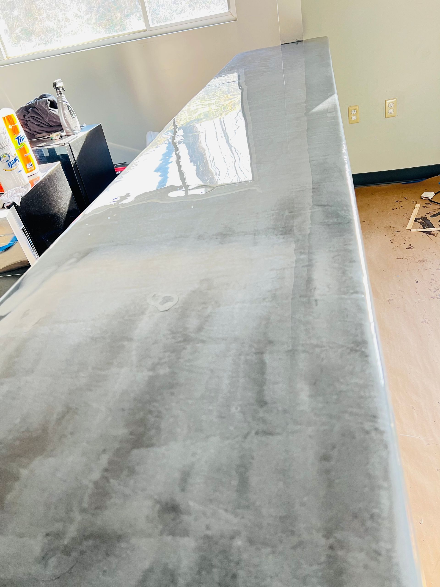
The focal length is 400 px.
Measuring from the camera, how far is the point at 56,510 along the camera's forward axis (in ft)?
0.73

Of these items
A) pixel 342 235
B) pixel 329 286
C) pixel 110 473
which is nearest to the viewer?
pixel 110 473

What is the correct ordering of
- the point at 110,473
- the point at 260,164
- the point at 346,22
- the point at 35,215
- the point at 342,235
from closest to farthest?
the point at 110,473 → the point at 342,235 → the point at 260,164 → the point at 35,215 → the point at 346,22

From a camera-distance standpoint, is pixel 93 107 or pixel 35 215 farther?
pixel 93 107

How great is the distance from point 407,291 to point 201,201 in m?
1.66

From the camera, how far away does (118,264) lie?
0.45 m

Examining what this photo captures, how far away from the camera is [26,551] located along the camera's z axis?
21 centimetres

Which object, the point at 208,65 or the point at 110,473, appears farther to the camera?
the point at 208,65

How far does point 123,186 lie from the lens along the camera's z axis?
68 cm

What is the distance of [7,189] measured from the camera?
6.68ft

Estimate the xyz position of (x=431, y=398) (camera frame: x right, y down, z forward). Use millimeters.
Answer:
(739, 368, 1410)

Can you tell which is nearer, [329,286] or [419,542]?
[329,286]

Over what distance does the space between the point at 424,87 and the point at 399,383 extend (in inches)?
81.2

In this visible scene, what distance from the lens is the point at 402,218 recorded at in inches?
98.2

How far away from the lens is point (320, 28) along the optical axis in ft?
8.13

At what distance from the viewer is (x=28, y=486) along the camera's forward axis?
242 mm

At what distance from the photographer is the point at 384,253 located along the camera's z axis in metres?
2.23

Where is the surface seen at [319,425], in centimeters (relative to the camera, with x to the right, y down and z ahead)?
(6, 8, 23)

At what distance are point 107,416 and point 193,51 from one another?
10.8 feet

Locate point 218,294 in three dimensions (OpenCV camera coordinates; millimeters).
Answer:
(-1, 1, 365)

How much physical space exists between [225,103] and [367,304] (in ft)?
2.99

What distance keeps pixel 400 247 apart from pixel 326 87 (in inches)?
60.6

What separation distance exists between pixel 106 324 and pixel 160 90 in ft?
10.7
